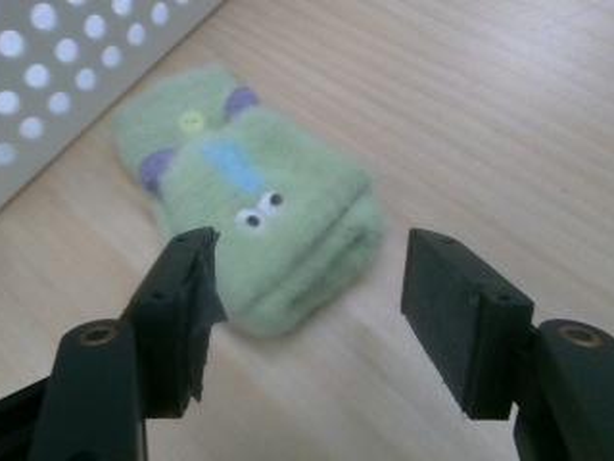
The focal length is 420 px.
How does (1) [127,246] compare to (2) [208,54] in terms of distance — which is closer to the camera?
(1) [127,246]

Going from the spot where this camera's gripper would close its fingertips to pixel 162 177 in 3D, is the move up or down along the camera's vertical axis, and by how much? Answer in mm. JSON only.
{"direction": "up", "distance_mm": 25}

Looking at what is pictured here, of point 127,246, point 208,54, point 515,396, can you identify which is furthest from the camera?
point 208,54

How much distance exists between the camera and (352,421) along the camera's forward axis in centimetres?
13.8

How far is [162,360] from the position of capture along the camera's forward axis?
0.070 meters

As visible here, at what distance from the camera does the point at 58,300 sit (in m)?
0.155

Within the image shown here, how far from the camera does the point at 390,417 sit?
0.456ft

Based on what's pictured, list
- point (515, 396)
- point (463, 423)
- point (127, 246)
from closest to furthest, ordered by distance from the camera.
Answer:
point (515, 396)
point (463, 423)
point (127, 246)

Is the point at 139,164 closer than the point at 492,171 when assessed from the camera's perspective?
Yes

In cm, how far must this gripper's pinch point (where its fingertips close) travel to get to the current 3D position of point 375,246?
4.5

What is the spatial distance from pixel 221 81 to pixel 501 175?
0.121 metres

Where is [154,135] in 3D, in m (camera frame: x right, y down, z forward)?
(-0.061, -0.038, 0.162)

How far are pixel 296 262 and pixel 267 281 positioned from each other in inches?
0.46

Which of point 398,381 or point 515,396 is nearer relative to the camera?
point 515,396

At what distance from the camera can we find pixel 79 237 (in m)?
0.165

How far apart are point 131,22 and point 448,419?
0.632 ft

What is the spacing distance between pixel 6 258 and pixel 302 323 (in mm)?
125

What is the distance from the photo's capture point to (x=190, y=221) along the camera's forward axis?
139mm

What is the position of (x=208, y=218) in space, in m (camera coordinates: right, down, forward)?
(-0.033, -0.004, 0.138)

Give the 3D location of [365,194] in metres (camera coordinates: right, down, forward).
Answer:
(0.020, -0.013, 0.149)

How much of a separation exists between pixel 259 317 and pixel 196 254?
0.056m

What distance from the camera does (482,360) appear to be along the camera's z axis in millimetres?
72

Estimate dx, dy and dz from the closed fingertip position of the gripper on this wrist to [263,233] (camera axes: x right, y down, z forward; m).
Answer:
(-0.014, -0.006, 0.027)

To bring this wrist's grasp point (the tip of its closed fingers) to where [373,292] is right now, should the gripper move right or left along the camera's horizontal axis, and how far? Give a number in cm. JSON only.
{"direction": "right", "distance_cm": 2.5}

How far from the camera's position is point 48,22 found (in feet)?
0.455

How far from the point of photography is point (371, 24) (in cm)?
20.8

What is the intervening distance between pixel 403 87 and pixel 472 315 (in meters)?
0.144
